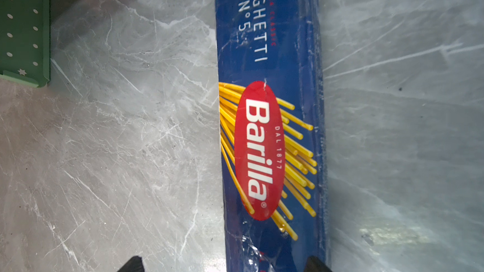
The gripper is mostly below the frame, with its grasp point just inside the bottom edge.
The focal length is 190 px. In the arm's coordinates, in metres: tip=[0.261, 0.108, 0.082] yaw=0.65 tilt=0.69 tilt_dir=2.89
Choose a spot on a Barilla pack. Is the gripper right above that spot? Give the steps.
Barilla pack: at (272, 147)
Going straight down, the gripper lands at: (244, 245)
Offset right in the image ~ 0.018 m
Offset up in the image ~ 0.058 m
Image right, in the arm's axes = (cos(yaw), sin(yaw)) = (cos(0.65), sin(0.65)) = (0.796, 0.605)
Image up, in the arm's axes = (-sin(yaw), cos(yaw)) = (-0.605, 0.796)
Move = offset right * image right + offset up * image up = 0.018 * (0.796, 0.605) + 0.058 * (-0.605, 0.796) = (-0.021, 0.057) m
Target = tip + move = (0.261, 0.108) + (-0.021, 0.057) = (0.240, 0.165) m
Length of the move = sqrt((-0.021)**2 + 0.057**2) = 0.061 m
Lined up (within 0.02 m)? 0.061 >= 0.02, so no
